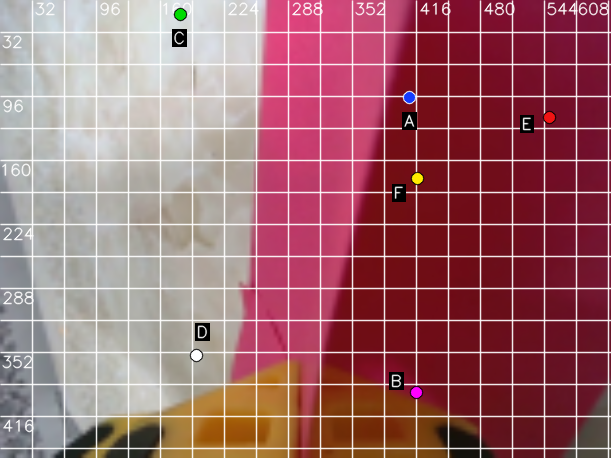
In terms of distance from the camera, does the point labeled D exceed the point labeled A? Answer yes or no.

yes

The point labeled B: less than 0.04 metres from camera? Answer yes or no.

no

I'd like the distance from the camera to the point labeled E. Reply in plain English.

The range from the camera to the point labeled E is 0.063 metres.

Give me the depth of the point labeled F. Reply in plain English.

The camera sees the point labeled F at a depth of 0.079 metres.

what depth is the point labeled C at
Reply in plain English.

The estimated depth of the point labeled C from the camera is 0.140 metres.

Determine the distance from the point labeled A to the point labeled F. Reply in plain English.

The straight-line distance between the point labeled A and the point labeled F is 0.015 metres.

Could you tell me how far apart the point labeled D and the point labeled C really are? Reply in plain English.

The vector from the point labeled D to the point labeled C has a length of 0.143 metres.

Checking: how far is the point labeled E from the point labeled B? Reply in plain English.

The distance separating the point labeled E and the point labeled B is roughly 0.061 metres.

